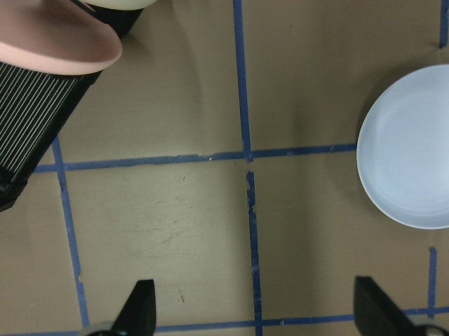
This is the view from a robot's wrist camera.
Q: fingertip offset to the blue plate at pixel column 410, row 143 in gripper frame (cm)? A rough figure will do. 22 centimeters right, 6 centimeters up and 26 centimeters forward.
